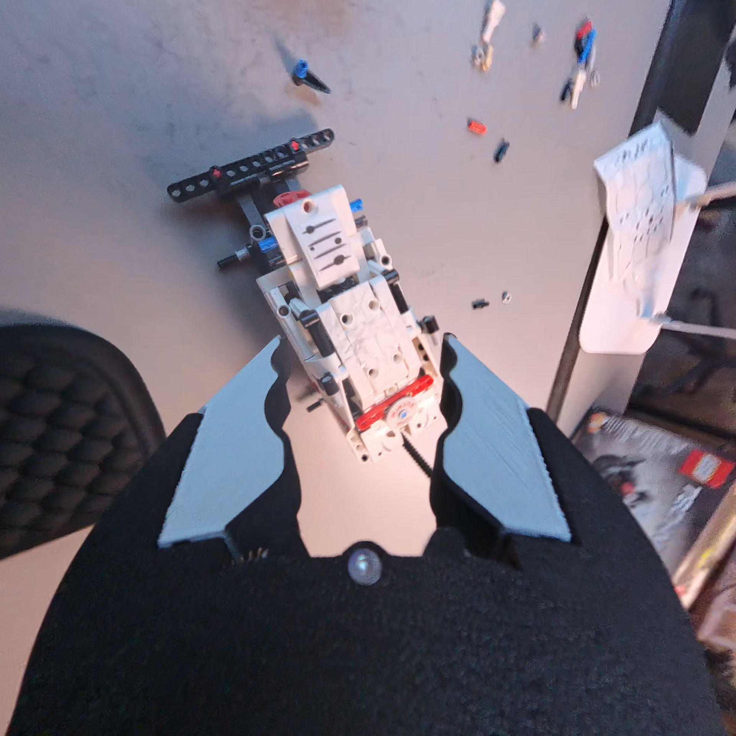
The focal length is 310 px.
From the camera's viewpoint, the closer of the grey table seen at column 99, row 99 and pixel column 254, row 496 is pixel column 254, row 496.
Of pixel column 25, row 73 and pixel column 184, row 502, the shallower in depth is pixel column 184, row 502.
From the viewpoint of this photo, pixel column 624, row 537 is 60 mm away.
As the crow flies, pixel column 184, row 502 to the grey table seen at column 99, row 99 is 213 mm.
